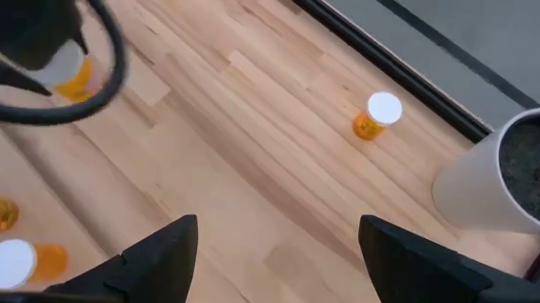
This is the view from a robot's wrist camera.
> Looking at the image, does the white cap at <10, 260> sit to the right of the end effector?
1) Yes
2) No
2)
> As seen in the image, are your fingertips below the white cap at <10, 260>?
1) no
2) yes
1)
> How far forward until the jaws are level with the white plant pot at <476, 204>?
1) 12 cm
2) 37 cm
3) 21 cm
3)
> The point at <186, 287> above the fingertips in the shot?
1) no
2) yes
1)
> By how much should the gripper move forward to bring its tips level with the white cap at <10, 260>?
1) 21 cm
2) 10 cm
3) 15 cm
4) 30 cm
3)
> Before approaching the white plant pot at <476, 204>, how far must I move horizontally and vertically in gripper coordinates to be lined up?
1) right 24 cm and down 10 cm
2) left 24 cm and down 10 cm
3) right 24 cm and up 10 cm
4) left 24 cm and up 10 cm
1)
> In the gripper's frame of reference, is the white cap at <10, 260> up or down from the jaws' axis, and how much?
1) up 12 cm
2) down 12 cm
2)
